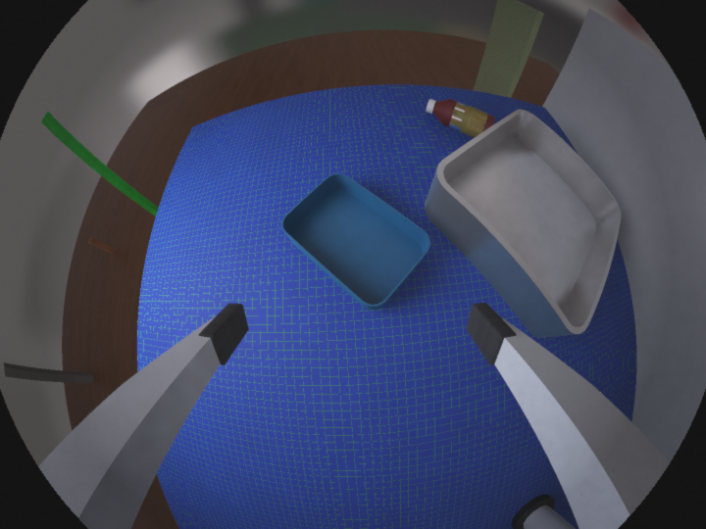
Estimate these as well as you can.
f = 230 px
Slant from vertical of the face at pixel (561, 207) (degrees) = 90
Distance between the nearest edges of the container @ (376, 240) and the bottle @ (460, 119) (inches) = 9
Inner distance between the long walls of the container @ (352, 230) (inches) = 4
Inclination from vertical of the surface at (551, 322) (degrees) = 0
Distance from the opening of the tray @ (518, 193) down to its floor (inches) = 3
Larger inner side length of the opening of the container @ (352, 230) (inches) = 7
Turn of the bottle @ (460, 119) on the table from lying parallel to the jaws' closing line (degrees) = 27
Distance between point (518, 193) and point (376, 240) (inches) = 11
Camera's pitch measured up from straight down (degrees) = 18
